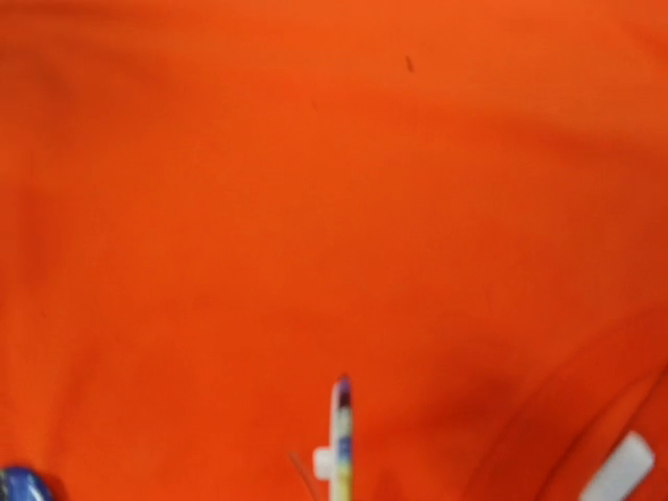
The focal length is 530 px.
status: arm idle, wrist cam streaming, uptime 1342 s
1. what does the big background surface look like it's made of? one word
Fabric
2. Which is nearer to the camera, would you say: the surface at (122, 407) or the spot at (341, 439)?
The spot at (341, 439)
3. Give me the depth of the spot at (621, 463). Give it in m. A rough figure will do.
0.14 metres
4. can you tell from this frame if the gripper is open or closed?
No, can't tell
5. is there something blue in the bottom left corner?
Yes, there is
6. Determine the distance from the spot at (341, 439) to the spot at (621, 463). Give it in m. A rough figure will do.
0.10 metres
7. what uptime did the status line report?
The reported uptime is 1342 s.
